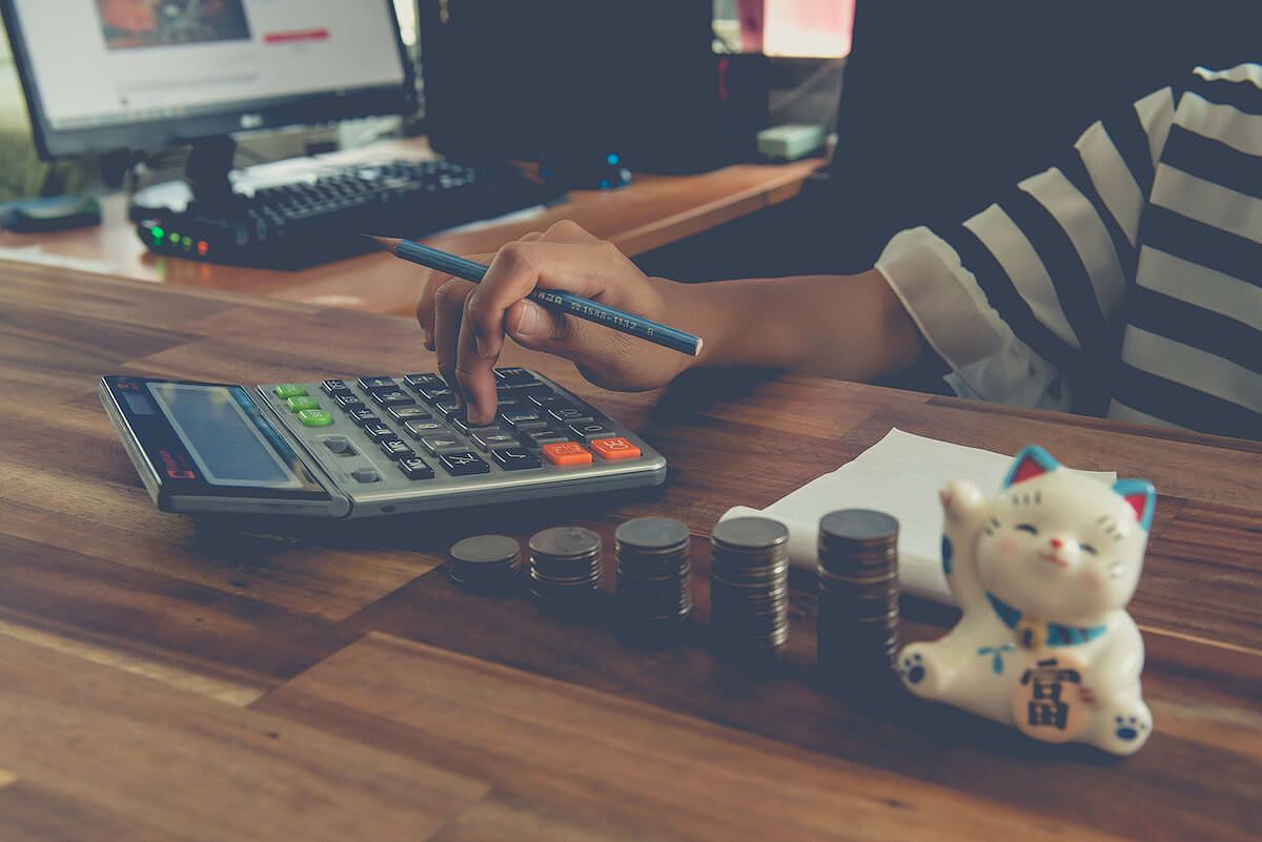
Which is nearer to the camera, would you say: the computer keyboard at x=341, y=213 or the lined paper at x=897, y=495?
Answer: It looks like the lined paper is nearer.
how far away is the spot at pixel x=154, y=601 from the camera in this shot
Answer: Depth: 0.656 m.
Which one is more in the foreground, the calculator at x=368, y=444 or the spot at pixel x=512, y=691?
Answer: The closer one is the spot at pixel x=512, y=691.
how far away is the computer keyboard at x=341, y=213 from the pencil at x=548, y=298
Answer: That's roughly 0.475 m.
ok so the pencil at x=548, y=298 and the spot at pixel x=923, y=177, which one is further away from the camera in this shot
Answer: The farther one is the spot at pixel x=923, y=177.
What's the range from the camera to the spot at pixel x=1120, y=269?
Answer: I'd estimate 1.039 m.
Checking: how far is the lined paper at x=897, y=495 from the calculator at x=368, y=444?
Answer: Close to 0.200 m.
